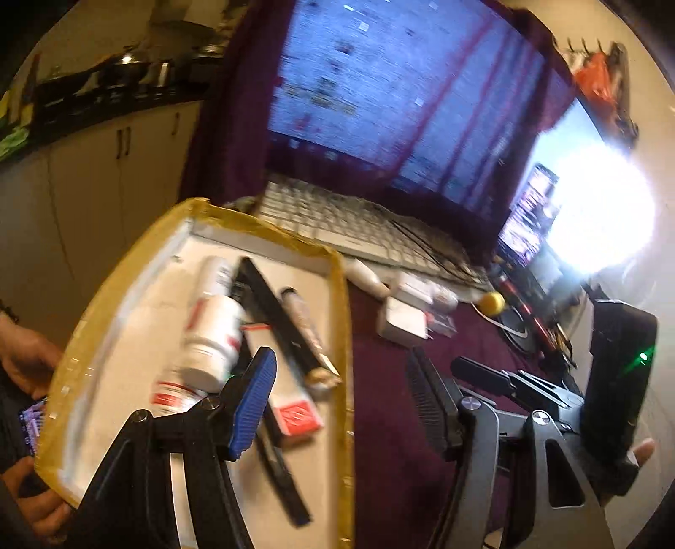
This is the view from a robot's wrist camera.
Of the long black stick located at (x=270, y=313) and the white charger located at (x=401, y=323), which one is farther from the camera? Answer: the white charger
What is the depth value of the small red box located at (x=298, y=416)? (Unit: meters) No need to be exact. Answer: 0.15 meters
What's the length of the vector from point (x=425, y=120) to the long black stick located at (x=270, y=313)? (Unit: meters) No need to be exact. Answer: 0.33 meters
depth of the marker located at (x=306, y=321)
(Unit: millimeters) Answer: 215 millimeters
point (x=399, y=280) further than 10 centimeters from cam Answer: yes
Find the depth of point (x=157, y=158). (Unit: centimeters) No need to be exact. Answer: 89 centimeters
